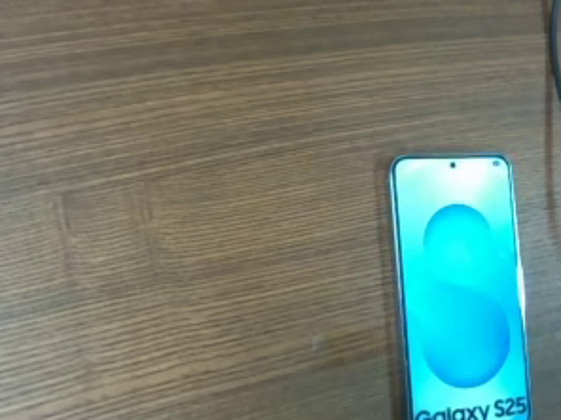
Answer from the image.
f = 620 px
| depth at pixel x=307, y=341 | 0.298 meters |
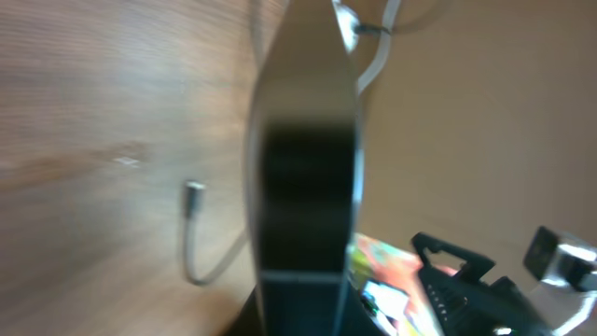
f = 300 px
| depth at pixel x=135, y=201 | 0.234 meters |
